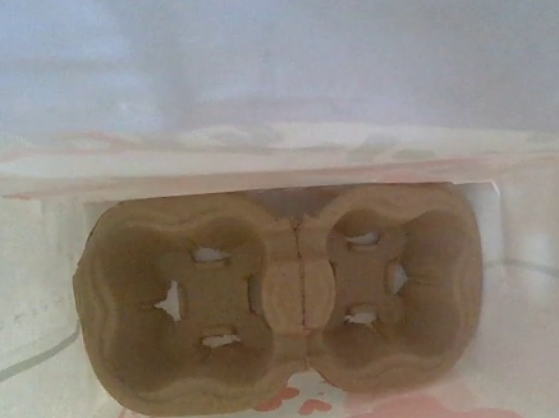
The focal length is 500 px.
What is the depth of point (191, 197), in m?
0.233
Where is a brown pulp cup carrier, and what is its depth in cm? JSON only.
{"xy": [360, 293], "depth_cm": 30.6}
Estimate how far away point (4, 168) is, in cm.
14.2
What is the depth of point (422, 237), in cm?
29.6
